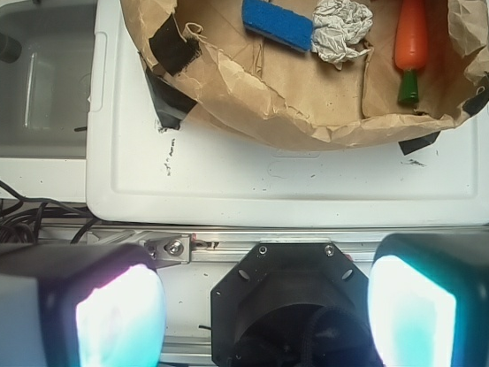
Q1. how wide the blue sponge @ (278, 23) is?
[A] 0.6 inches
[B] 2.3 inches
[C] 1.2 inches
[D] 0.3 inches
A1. [C] 1.2 inches

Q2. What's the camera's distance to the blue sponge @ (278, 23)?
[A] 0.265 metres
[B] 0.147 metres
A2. [A] 0.265 metres

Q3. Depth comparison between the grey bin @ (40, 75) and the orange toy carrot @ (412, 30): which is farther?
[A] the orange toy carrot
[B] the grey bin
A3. [B] the grey bin

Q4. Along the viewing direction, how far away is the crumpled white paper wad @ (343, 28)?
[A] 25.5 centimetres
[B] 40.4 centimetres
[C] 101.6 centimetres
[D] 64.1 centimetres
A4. [A] 25.5 centimetres

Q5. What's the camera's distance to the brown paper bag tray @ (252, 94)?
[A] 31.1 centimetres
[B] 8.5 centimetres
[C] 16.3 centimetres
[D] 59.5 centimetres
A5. [C] 16.3 centimetres

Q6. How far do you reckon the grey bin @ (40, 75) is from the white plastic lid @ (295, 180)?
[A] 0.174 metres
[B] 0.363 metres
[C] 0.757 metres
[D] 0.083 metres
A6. [B] 0.363 metres

